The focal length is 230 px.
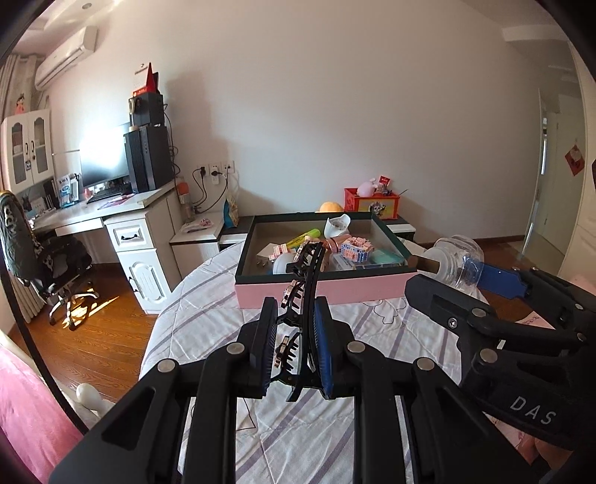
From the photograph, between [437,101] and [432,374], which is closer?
[432,374]

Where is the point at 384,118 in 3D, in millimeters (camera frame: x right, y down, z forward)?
(635, -874, 1317)

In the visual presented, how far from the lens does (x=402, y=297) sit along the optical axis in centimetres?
33.3

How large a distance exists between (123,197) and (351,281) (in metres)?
1.339

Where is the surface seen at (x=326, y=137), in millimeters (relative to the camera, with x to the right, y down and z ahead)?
(217, -692, 1362)

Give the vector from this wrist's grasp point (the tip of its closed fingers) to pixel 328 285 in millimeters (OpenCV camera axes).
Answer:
(51, 21, 185)

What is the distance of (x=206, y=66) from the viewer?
106.6 centimetres

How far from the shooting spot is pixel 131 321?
1161 mm

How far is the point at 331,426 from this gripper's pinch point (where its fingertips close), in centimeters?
15.1

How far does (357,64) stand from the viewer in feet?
3.734

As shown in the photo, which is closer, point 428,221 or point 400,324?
point 400,324

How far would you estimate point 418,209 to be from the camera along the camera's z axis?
64.58 inches

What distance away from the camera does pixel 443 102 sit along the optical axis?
125.0 cm

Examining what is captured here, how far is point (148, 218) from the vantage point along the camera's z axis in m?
0.960

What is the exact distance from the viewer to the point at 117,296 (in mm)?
1360

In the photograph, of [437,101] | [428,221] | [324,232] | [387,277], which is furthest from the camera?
[428,221]

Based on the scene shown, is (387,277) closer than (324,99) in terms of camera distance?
Yes

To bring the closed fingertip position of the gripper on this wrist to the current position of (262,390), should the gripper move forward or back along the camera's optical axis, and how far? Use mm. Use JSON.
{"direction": "back", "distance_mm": 65}

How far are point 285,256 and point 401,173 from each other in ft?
5.012

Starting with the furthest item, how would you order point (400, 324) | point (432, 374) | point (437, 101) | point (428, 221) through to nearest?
1. point (428, 221)
2. point (437, 101)
3. point (400, 324)
4. point (432, 374)

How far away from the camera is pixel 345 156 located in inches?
56.19

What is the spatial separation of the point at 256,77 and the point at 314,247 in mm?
1472

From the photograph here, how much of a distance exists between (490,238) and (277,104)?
251.0 cm

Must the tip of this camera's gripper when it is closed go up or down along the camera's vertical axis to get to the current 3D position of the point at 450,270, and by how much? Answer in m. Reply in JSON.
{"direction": "up", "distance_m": 0.020}

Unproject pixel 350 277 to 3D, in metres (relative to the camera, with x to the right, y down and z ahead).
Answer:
(0.081, 0.045, 0.313)

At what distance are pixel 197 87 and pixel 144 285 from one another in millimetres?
1274

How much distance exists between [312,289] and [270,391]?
163mm
